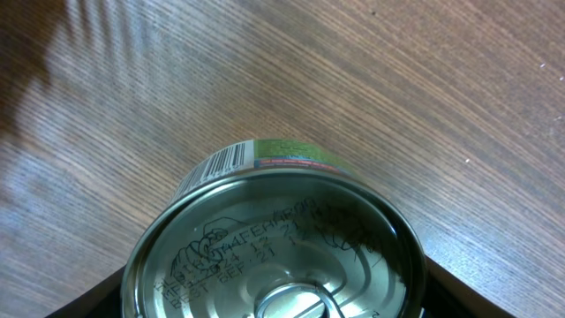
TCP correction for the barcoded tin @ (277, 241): left 0 cm / up 2 cm
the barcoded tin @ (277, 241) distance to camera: 7 cm
